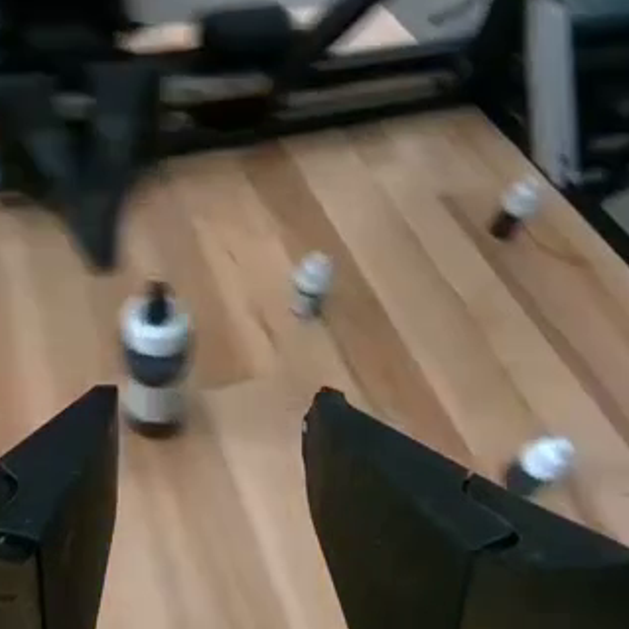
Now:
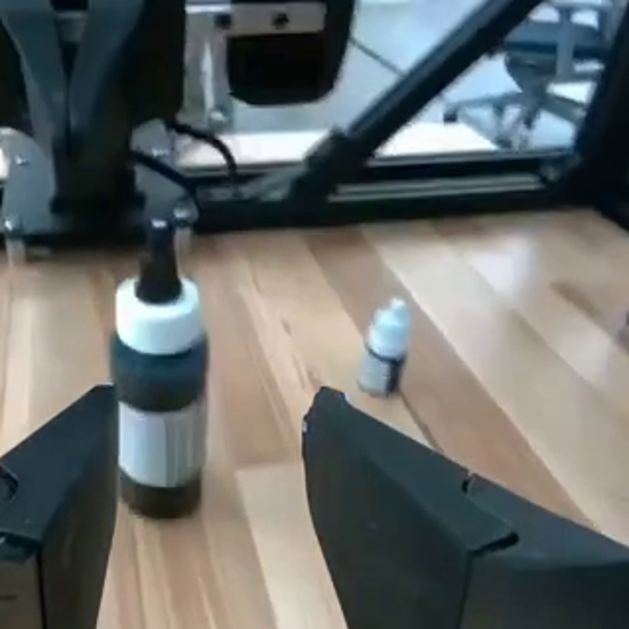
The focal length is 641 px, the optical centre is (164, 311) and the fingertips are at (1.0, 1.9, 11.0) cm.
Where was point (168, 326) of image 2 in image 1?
[166, 339]
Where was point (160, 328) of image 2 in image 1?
[160, 340]
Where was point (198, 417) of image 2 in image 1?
[181, 373]
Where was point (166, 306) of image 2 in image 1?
[167, 324]
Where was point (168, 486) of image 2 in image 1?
[162, 421]
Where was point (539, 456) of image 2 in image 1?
[420, 366]
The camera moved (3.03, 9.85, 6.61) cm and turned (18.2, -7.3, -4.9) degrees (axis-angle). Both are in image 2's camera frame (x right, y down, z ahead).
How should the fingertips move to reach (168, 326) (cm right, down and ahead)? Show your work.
Match in image 1: (166, 339)
Lens distortion: small
Without the rotation = (166, 339) rotated by (-18.2, 7.3, 4.9) degrees = (240, 558)
Disparity in y = 558 - 326 = 232 px
Pixels from centre = 558 - 311 = 247 px
Depth = (focal length * move down - pixels from centre * move ahead) / disparity = (641 * 9.85 - 247 * 6.61) / 232 = (6313.85 - 1632.67) / 232 = 4681.18 / 232 = 20.2 cm
Right of the camera = (x - centre x) * depth / focal length = (168 - 164) * 20.2 / 641 = 0.1 cm
Down from the camera = (y - centre y) * depth / focal length = (326 - 311) * 20.2 / 641 = 0.5 cm
From the fingertips = (right, down, depth) - fingertips = (0.1, 0.5, 20.2) - (1.0, 1.9, 11.0) = (-0.9, -1.4, 9.2) cm
Between the fingers? no
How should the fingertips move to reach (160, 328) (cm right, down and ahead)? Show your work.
Match in image 1: (160, 340)
Lens distortion: small
Without the rotation = (160, 340) rotated by (-18.2, 7.3, 4.9) degrees = (233, 559)
Disparity in y = 559 - 328 = 231 px
Pixels from centre = 559 - 311 = 248 px
Depth = (focal length * move down - pixels from centre * move ahead) / disparity = (641 * 9.85 - 248 * 6.61) / 231 = (6313.85 - 1639.28) / 231 = 4674.57 / 231 = 20.2 cm
Right of the camera = (x - centre x) * depth / focal length = (160 - 164) * 20.2 / 641 = -0.1 cm
Down from the camera = (y - centre y) * depth / focal length = (328 - 311) * 20.2 / 641 = 0.5 cm
From the fingertips = (right, down, depth) - fingertips = (-0.1, 0.5, 20.2) - (1.0, 1.9, 11.0) = (-1.1, -1.4, 9.2) cm
Between the fingers? no
